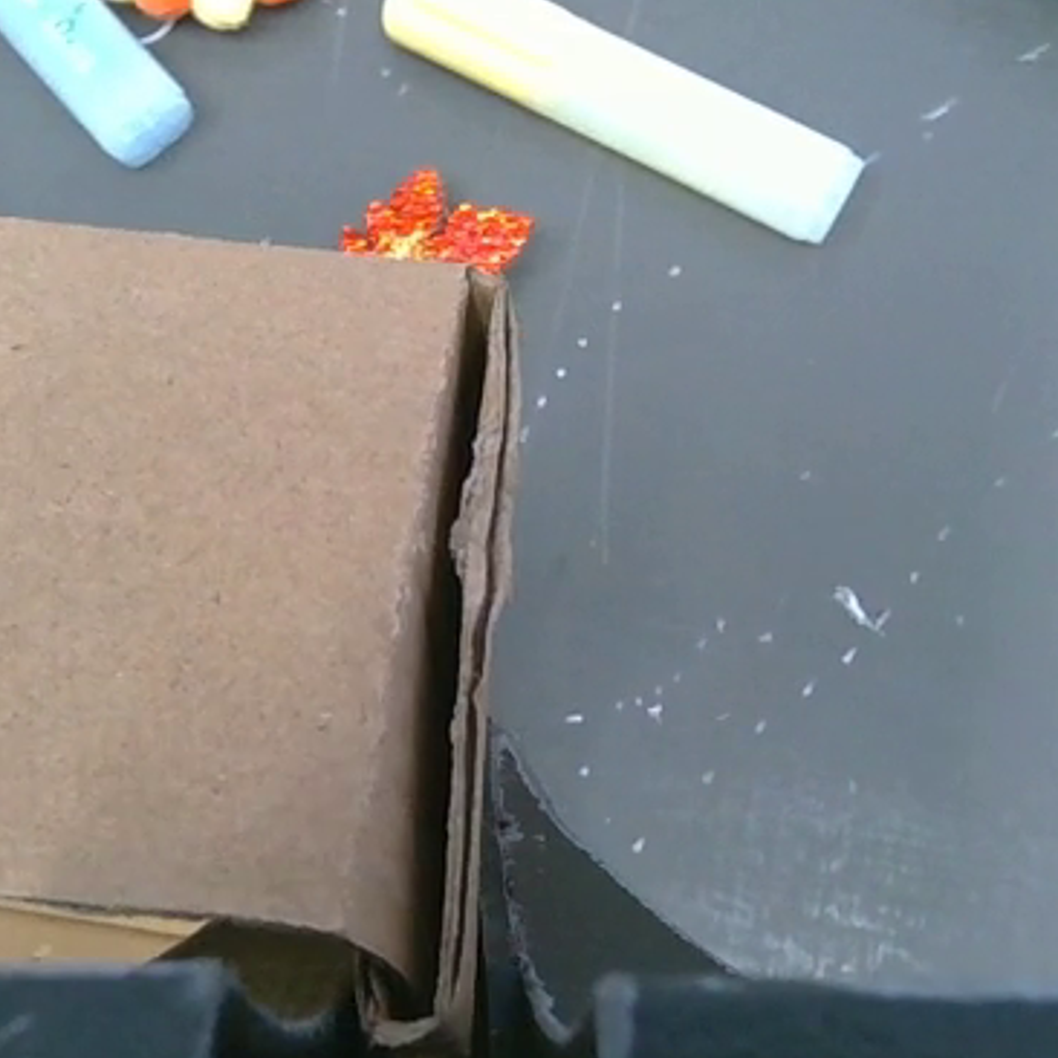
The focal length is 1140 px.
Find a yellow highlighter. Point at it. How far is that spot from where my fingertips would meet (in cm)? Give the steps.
Where the fingertips would meet: pixel (454, 750), depth ≈ 14.9 cm
Yellow highlighter: pixel (455, 10), depth ≈ 25.9 cm
Ahead = object depth - fingertip depth = 25.9 - 14.9 = 11.0 cm
Right of the fingertips ≈ -0.3 cm
Down from the fingertips ≈ -15.5 cm
Distance = √(ahead² + right² + down²) = √(11.0² + (-0.3)² + (-15.5)²) = 19.0 cm
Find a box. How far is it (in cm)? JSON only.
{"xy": [36, 579], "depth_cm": 9.1}
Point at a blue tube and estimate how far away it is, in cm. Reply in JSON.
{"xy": [131, 108], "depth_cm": 26.4}
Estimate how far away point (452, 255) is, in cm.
25.5
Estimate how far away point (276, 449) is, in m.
0.098
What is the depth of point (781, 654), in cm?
24.5
